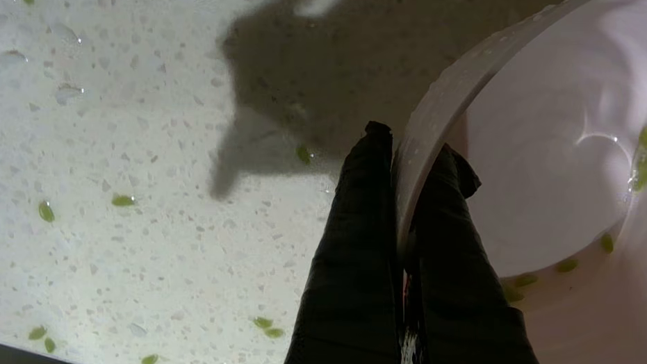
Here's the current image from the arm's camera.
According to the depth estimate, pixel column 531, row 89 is 0.157 metres from the camera.
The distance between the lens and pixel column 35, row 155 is 0.176 metres.
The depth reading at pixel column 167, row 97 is 0.168 metres.
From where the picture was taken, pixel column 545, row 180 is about 0.177 metres away.
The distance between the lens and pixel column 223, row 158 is 0.180 metres.
